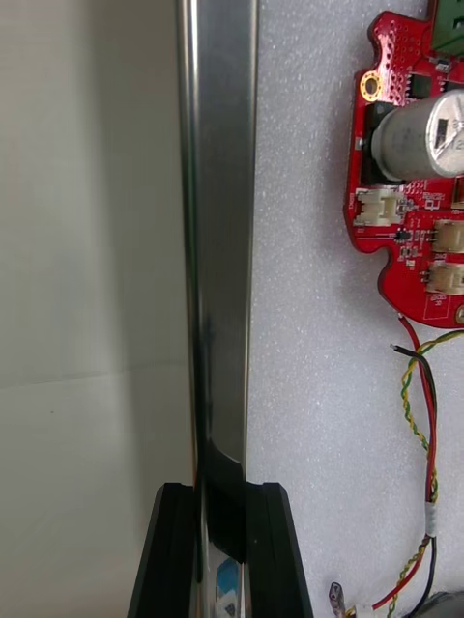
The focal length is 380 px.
<question>Distance of the spot at pixel (444, 399) from camera < 10cm?</question>
<answer>No</answer>
<question>Determine the distance from the spot at pixel (406, 517) to the spot at pixel (313, 403). (in centimetres) Use a full sentence.</question>
<answer>In the real scene, the spot at pixel (406, 517) and the spot at pixel (313, 403) are separated by 11.8cm, point to point.</answer>
<question>When you look at this photo, can you tell me which of the two, the spot at pixel (332, 331) or the spot at pixel (406, 517), is positioned farther away from the camera that took it? Use a full sentence.</question>
<answer>Ranking the spot at pixel (332, 331) and the spot at pixel (406, 517) by depth, the farther comes out as the spot at pixel (406, 517).</answer>
<question>If I'm looking through this camera, how far away is the spot at pixel (313, 403), in centimetres? Use a full sentence.</question>
<answer>In camera coordinates, the spot at pixel (313, 403) has a depth of 16.4cm.</answer>
<question>need distance the spot at pixel (134, 424) to the spot at pixel (104, 593)
(in centimetres) Use a full sentence.</question>
<answer>Measured point to point, the spot at pixel (134, 424) and the spot at pixel (104, 593) are 8.7cm apart.</answer>
<question>The spot at pixel (444, 399) to the spot at pixel (322, 438), how far, in centimetres? Use a full sentence.</question>
<answer>The distance from the spot at pixel (444, 399) to the spot at pixel (322, 438) is 6.7cm.</answer>
<question>At what distance from the camera does the spot at pixel (322, 438) appear, in centimetres? Tell me briefly.</question>
<answer>The depth of the spot at pixel (322, 438) is 17.4cm.</answer>
